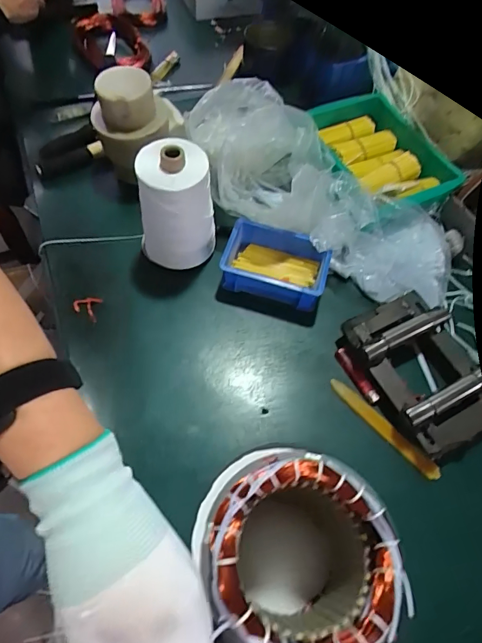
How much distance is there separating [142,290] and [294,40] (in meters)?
0.537

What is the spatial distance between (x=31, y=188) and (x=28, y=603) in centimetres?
97.0

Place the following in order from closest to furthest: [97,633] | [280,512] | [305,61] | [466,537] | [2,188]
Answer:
[97,633], [280,512], [466,537], [305,61], [2,188]

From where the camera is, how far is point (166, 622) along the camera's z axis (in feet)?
0.689

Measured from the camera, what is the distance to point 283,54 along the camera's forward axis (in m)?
0.784

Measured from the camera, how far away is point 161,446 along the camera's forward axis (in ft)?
1.660

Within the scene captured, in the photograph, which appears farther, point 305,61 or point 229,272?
point 305,61

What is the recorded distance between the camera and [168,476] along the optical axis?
1.655ft

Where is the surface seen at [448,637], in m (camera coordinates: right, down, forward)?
(0.253, 0.385, 0.511)

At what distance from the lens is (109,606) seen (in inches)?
8.29

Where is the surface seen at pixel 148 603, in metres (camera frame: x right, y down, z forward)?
(-0.047, 0.143, 0.213)

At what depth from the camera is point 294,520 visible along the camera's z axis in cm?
46.5

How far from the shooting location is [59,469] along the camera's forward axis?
22.9 cm

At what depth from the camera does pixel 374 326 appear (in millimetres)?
566

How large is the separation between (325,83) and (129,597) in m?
0.828

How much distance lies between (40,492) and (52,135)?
0.720m

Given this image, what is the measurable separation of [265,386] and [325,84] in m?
0.577

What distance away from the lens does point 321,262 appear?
23.00 inches

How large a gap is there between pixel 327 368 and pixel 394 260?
0.620 ft

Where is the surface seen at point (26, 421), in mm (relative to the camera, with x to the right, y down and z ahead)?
(-120, 56, 234)

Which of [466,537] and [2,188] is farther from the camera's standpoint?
[2,188]

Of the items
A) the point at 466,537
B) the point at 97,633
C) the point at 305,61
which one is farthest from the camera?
the point at 305,61

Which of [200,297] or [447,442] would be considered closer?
[447,442]
